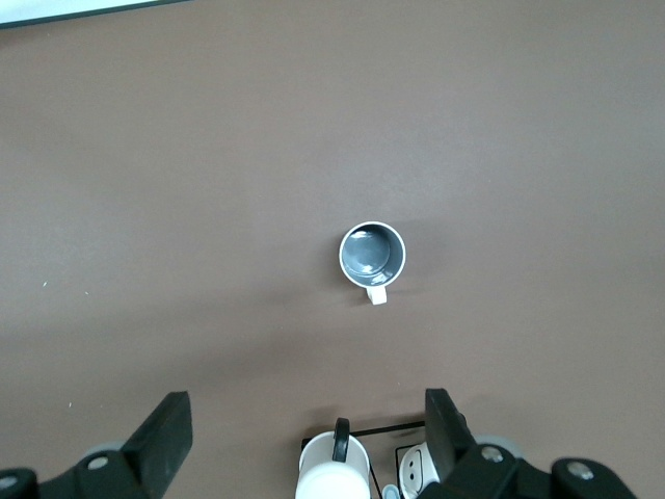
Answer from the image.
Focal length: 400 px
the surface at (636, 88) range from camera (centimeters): 58.7
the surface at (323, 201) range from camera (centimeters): 59.4
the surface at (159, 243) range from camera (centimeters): 59.5
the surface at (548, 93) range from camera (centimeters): 58.6
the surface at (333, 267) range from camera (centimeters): 60.0
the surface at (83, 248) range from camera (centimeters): 59.4
